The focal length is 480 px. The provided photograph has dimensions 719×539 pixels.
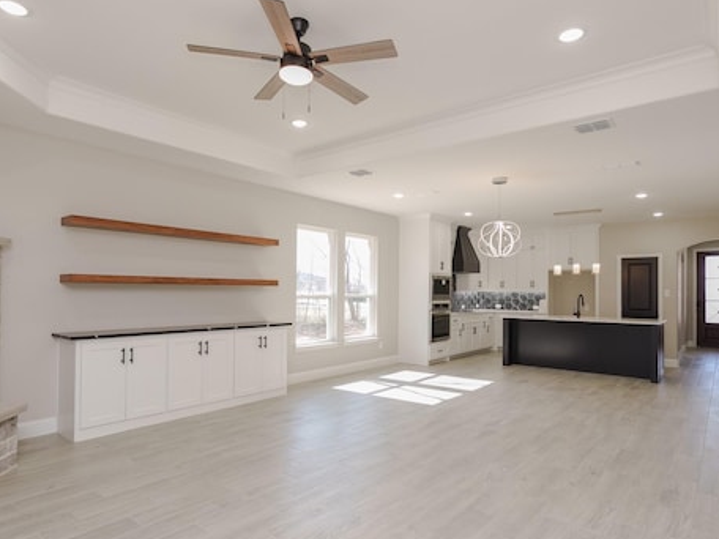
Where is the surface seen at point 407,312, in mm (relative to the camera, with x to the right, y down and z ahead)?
(858, 781, 8584)

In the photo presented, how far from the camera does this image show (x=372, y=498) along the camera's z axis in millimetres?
3007

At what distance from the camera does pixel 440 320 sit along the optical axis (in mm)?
8684

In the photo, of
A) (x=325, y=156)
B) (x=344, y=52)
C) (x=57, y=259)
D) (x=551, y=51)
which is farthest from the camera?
(x=325, y=156)

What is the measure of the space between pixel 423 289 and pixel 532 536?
5.96m

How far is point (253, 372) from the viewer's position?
217 inches

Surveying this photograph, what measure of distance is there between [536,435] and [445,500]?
5.66ft

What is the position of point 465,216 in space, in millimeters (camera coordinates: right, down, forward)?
(1953, -963, 8889)

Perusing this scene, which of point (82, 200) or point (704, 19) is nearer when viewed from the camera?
point (704, 19)

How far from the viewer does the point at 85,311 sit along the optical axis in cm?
452

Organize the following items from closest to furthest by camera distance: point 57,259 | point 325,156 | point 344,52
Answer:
point 344,52, point 57,259, point 325,156

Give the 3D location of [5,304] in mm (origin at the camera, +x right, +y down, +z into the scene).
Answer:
(-2991, 302, 4003)

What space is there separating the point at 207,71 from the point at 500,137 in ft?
8.07

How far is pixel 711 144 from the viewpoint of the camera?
4.48m

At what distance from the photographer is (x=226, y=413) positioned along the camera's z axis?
501 cm

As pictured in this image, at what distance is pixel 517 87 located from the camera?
3800 millimetres

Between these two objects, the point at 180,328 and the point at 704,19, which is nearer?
the point at 704,19

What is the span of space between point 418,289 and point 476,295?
3026 mm

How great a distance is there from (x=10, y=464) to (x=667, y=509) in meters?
4.40

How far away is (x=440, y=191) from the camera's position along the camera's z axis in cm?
656

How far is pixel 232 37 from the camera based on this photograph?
3.15m

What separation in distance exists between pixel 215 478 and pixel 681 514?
9.67 ft

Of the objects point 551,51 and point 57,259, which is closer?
point 551,51
